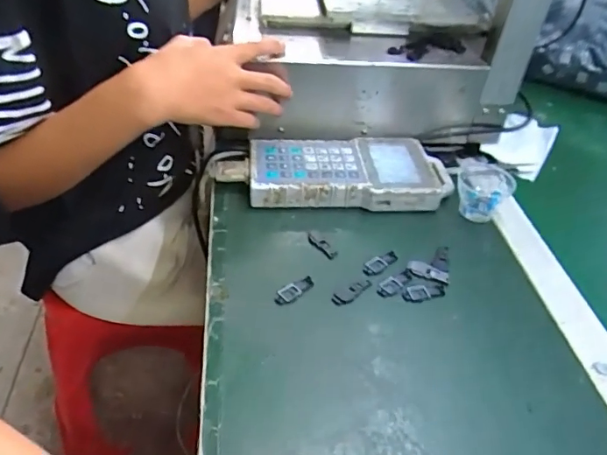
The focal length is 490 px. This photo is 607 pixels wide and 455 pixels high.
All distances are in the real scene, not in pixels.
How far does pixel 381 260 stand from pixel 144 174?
33.0cm

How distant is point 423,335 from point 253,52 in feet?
1.037

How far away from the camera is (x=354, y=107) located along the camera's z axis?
583 mm

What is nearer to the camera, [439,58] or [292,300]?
[292,300]

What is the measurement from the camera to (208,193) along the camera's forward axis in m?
0.538

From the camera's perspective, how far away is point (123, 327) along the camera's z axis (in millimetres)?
729

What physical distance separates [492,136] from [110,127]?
43.9 centimetres

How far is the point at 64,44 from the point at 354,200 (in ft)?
1.075

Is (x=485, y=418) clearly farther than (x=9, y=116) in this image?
No

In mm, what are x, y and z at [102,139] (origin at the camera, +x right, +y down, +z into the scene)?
(-196, -86, 480)

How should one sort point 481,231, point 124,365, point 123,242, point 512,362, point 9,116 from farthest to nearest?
point 124,365, point 123,242, point 481,231, point 9,116, point 512,362

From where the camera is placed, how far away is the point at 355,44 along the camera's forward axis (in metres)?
0.597

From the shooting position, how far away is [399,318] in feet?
1.375

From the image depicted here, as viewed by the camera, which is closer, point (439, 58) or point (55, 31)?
point (55, 31)

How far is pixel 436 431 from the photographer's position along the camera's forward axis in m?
0.345

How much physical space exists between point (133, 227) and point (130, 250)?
0.030m

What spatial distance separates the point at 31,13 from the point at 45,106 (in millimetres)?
83

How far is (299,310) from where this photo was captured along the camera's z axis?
423 mm

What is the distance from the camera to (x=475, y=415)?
1.159 ft

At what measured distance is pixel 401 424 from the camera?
34.9cm

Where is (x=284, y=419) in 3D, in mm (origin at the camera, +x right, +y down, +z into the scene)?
(-14, 136, 347)

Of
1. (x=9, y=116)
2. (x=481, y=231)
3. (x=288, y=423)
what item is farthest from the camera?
(x=481, y=231)

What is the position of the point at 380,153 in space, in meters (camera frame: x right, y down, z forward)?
(0.088, -0.084, 0.560)
